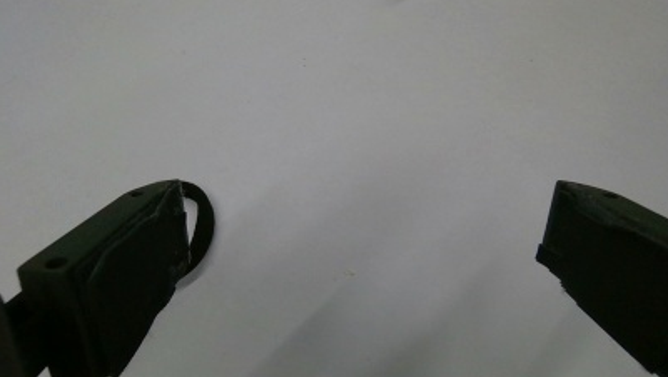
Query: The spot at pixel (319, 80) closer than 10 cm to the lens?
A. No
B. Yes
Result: A. No
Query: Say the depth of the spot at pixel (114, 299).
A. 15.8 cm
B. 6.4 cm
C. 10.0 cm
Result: B. 6.4 cm
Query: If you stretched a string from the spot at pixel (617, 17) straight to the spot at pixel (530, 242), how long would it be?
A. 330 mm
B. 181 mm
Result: B. 181 mm
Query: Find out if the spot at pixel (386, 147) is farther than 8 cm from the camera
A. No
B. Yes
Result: B. Yes
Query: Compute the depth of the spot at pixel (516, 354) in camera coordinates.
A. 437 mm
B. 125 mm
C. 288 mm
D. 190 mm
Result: B. 125 mm
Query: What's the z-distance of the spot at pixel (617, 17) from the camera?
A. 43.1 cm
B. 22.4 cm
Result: B. 22.4 cm
